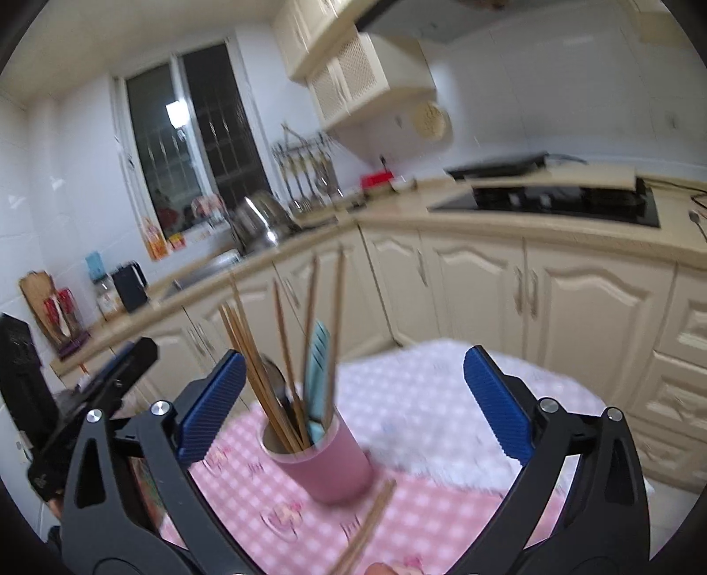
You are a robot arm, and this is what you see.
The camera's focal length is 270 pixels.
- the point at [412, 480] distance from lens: 221mm
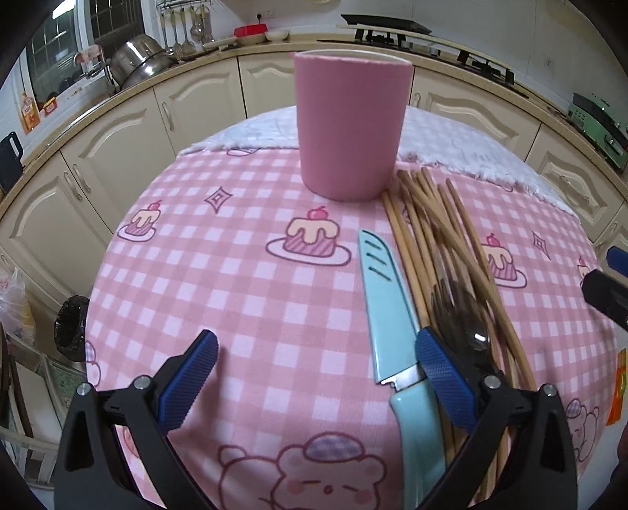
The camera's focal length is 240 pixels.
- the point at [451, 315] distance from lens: 111mm
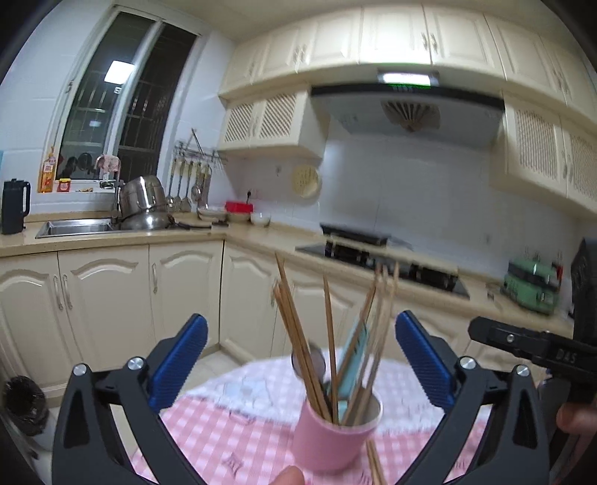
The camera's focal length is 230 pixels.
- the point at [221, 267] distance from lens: 1207mm
